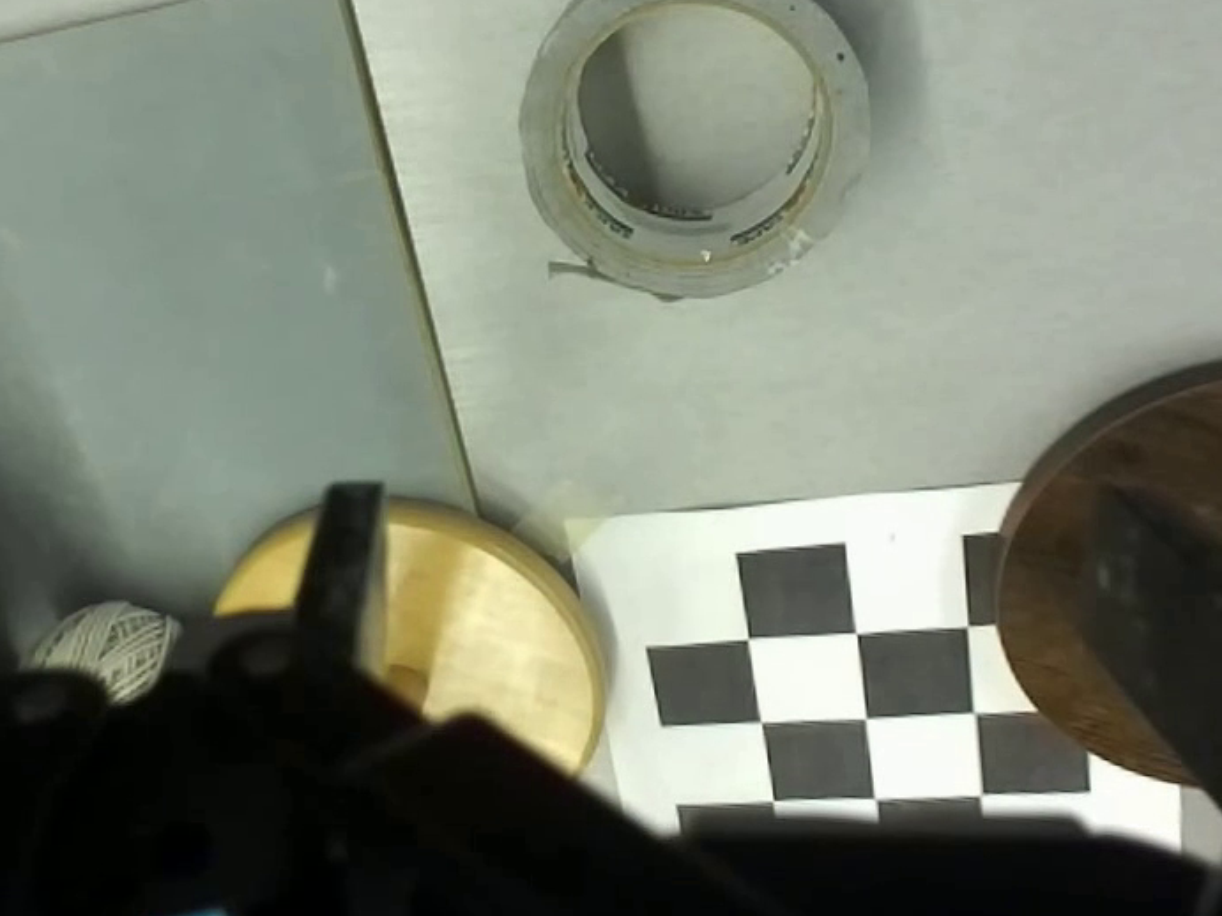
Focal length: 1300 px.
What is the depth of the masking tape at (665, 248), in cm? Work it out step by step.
Real span ~ 9.9 cm
Opposite edges: (563, 240), (820, 5)
Span in the image = sqrt((820 - 563)**2 + (240 - 5)**2) = 348 px
Distance = focal length * real span / span in the image = 1300 * 9.9 / 348 = 37.0 cm
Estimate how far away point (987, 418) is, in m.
0.448
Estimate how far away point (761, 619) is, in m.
0.500
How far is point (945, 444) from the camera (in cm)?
45.5
